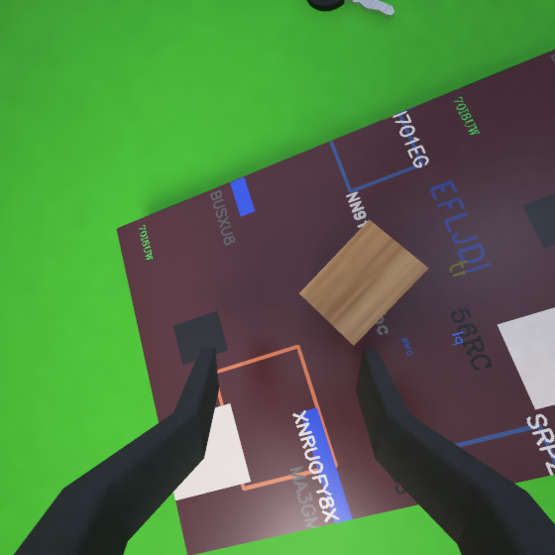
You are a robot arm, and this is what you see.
In the left-right direction, the book is displaced from the claw by 0.060 m to the right.
You point straight at the block after moving 0.026 m to the right and 0.033 m up.
For the fingertips to be even with the book, the arm must advance 0.015 m.
